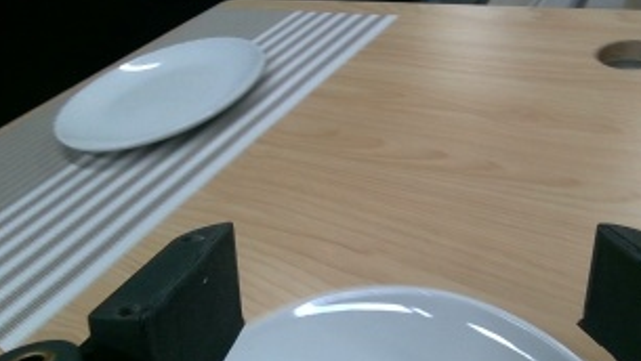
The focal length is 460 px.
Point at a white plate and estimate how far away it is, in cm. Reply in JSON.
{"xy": [167, 89], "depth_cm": 47.0}
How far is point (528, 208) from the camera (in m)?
0.259
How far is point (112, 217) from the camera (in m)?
0.328
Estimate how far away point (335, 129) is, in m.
0.357
